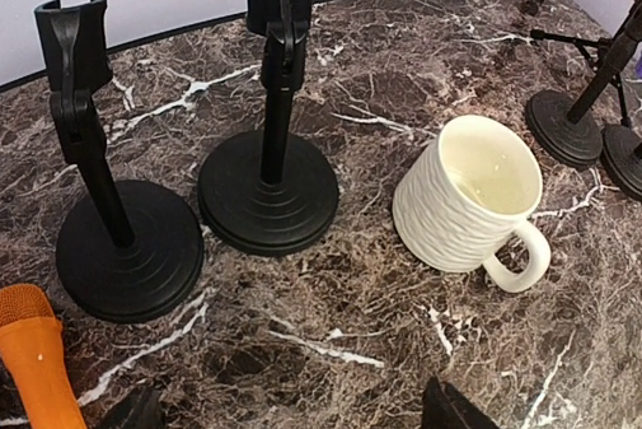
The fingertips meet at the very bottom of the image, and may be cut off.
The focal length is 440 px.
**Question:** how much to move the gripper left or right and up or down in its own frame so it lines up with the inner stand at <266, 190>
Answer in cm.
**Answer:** left by 1.6 cm; down by 5.4 cm

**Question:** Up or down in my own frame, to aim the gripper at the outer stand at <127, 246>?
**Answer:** down

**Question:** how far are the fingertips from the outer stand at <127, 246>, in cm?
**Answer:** approx. 22.3 cm

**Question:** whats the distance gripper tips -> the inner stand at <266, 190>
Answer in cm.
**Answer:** approx. 24.1 cm

